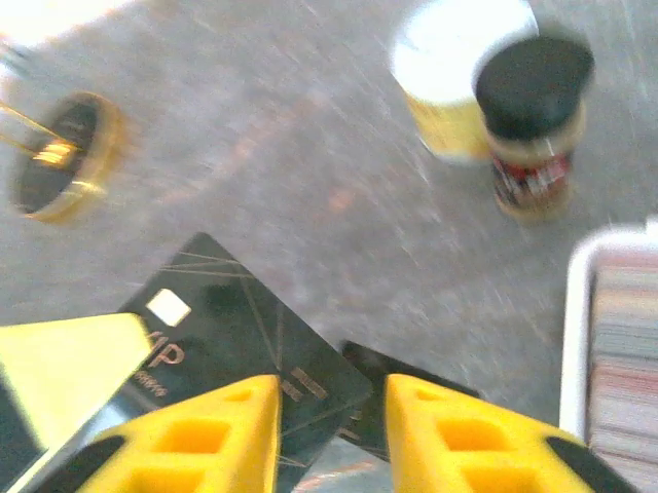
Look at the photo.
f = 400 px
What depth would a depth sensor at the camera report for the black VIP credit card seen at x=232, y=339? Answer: Roughly 0.139 metres.
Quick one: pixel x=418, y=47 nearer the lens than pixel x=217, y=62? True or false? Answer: True.
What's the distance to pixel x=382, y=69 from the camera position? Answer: Roughly 0.314 metres.
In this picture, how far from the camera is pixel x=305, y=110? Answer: Roughly 0.332 metres.
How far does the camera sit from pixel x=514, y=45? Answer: Roughly 0.153 metres.
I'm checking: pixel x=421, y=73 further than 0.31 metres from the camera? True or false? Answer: False.
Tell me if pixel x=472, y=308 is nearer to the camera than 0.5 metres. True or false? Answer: True.
